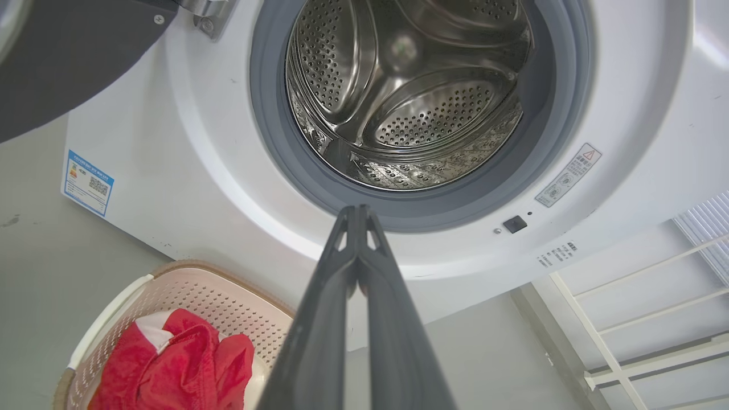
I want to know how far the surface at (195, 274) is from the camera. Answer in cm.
40.5 centimeters
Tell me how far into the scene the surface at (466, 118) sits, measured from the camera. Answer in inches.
26.9 inches
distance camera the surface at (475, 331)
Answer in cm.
106.4 centimeters
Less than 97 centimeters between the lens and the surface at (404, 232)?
yes
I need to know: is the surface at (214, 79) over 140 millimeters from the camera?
yes
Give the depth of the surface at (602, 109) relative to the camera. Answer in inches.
10.6 inches
